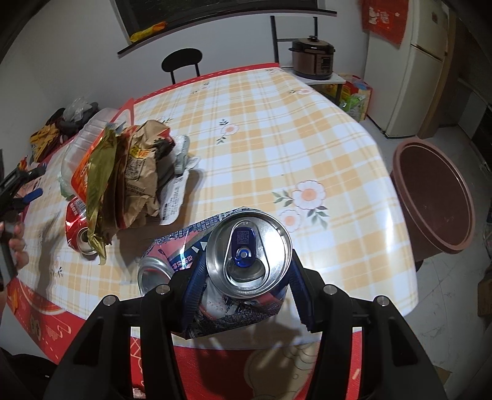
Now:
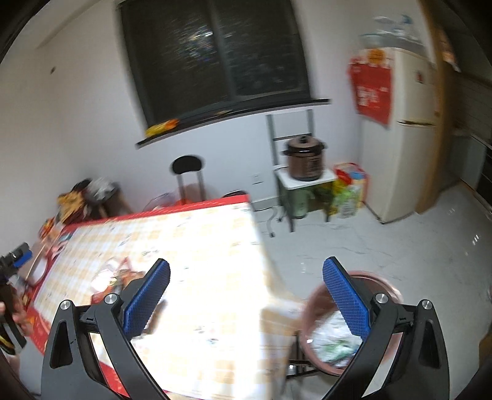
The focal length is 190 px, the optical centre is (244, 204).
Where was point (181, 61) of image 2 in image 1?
out of view
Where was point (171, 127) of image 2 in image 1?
[159, 28]
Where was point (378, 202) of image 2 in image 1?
[382, 117]
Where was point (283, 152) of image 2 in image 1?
[291, 49]
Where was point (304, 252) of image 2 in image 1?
hidden
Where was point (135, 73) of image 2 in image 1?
out of view
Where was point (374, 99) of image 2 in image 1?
[385, 21]
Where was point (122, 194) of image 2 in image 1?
hidden
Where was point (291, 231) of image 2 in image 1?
hidden
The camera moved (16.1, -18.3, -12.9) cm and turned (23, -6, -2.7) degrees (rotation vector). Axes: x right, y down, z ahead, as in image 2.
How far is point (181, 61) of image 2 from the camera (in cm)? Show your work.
In image 1: out of view, so can't triangulate
Estimated depth ≈ 108.1 cm
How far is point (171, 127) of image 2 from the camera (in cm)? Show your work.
In image 1: (159, 28)
Lens distortion: too large to triangulate
Estimated depth ≈ 125.8 cm
